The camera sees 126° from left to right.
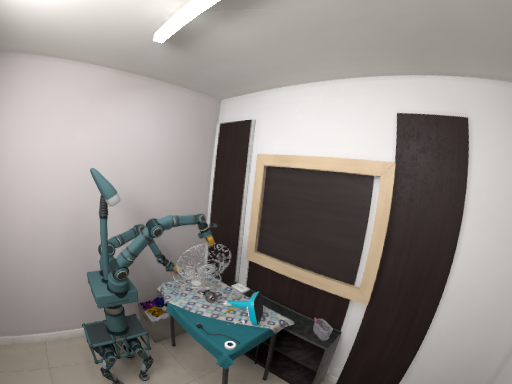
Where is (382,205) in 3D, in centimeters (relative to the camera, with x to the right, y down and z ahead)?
(83.0, 8.9, 137.0)

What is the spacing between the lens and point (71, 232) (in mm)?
1553

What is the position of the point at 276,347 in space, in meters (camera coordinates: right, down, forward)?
(0.174, 1.318, 1.663)

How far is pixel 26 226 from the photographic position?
122.7 centimetres

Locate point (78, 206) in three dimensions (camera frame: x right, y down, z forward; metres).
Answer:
(-1.525, 0.125, 1.591)

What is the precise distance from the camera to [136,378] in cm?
132.4

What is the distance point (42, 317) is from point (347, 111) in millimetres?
3233

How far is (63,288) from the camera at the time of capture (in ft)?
4.858

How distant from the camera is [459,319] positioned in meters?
0.958

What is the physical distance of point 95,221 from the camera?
1.722 meters

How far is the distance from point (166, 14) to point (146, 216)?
70.10 inches

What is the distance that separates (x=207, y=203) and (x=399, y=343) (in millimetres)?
2370

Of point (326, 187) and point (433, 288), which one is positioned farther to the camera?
point (326, 187)

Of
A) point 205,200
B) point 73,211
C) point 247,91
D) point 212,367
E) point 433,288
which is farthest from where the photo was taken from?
point 205,200

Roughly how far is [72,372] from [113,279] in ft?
3.922

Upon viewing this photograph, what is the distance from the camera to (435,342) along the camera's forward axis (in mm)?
1041

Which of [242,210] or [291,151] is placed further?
[242,210]

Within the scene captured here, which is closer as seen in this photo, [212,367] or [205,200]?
[212,367]

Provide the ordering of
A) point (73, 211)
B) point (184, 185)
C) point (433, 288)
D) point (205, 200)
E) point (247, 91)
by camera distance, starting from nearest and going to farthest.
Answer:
point (433, 288) → point (73, 211) → point (247, 91) → point (184, 185) → point (205, 200)

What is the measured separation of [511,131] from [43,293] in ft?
12.377

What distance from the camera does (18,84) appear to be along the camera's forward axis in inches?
39.33

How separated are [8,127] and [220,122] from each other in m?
2.203

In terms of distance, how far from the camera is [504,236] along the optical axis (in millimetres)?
819
